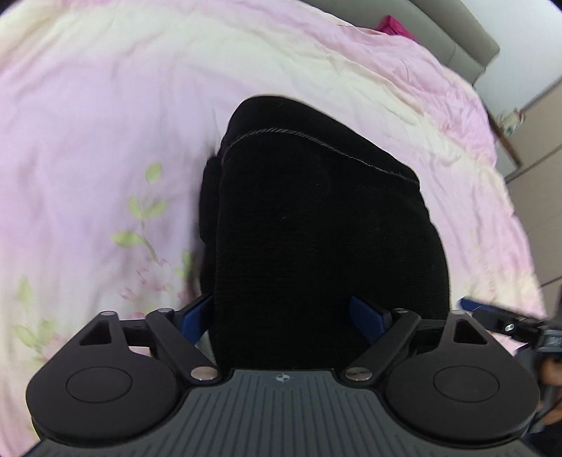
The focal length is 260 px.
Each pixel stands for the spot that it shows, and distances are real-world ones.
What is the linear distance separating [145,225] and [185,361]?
14.5 centimetres

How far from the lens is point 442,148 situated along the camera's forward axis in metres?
0.537

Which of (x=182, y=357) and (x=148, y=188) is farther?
(x=148, y=188)

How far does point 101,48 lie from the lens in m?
0.208

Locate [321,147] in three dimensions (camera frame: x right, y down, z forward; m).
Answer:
(0.026, -0.057, 0.168)

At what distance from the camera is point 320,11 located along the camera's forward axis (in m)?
0.605

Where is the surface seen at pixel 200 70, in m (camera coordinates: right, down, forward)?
(-0.102, -0.197, 0.263)

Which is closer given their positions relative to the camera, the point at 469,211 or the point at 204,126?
the point at 204,126

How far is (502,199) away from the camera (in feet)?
2.351

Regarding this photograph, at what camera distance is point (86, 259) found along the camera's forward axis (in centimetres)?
14.6

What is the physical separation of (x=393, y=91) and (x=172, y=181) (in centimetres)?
53.1

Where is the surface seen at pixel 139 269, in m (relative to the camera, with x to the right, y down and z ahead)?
(-0.103, 0.026, 0.166)

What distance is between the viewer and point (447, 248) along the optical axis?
0.369m

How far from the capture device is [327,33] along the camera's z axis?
43.8 centimetres

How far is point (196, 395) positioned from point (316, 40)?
57.7 cm

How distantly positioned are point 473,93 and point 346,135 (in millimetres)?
1196

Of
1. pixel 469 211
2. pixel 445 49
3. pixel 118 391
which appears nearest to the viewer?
pixel 118 391

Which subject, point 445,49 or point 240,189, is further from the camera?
point 445,49

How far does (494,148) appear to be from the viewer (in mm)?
823

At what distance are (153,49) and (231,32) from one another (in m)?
0.151

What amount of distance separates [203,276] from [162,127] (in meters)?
0.144

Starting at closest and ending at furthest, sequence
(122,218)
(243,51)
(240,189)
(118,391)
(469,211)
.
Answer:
1. (118,391)
2. (240,189)
3. (122,218)
4. (243,51)
5. (469,211)

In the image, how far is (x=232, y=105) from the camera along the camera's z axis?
26.6 cm
